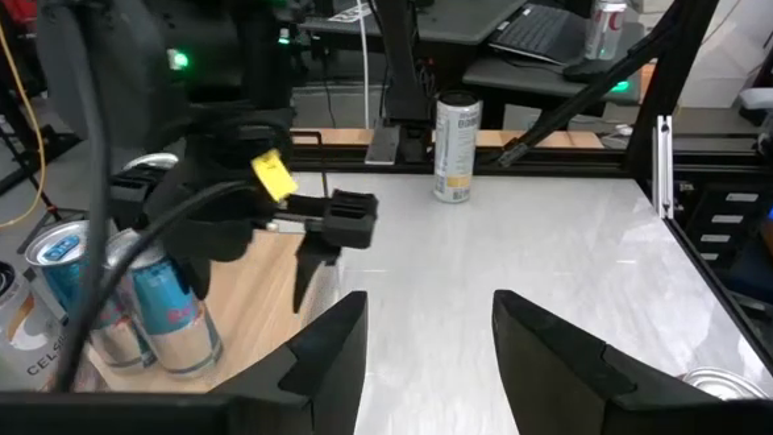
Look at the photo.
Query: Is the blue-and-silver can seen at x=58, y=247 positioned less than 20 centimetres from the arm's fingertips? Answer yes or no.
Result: No
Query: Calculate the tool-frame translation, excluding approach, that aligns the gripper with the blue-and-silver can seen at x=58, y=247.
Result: Left: 24.7 centimetres; down: 5.7 centimetres
